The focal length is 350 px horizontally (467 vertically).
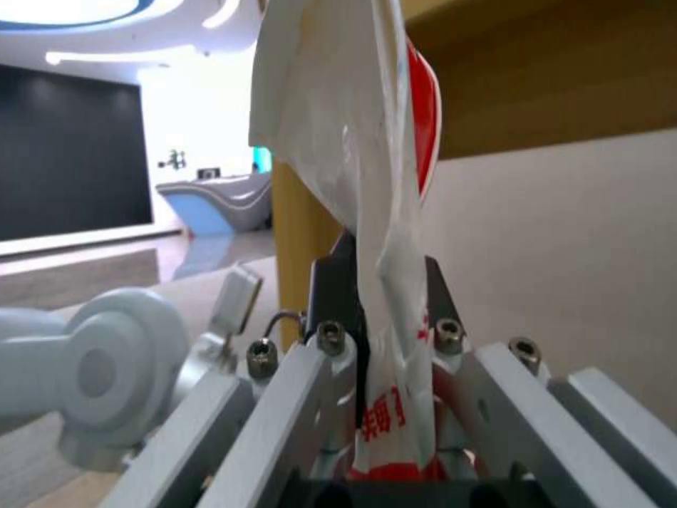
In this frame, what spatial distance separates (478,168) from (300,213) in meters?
0.601

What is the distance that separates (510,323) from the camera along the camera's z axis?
1.013 m

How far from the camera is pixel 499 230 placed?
3.282 feet

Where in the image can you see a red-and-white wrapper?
(365, 160)

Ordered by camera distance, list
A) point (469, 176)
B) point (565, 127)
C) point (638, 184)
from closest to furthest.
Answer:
point (565, 127) < point (638, 184) < point (469, 176)

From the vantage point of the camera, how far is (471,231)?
105.6 centimetres

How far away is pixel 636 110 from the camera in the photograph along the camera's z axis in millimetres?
550

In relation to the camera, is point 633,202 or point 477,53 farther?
point 633,202

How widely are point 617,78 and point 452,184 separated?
1.772 ft

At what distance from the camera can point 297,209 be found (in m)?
0.677

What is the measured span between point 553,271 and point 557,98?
0.439 m

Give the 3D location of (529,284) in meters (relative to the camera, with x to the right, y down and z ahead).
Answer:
(0.534, 0.064, 0.964)

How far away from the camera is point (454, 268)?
111.0cm

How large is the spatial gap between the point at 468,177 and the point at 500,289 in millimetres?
269

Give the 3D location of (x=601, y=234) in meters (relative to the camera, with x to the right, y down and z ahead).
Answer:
(0.640, -0.035, 0.836)

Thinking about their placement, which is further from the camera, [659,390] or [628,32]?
[659,390]

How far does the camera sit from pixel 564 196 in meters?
0.878

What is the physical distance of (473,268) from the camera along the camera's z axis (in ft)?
3.506
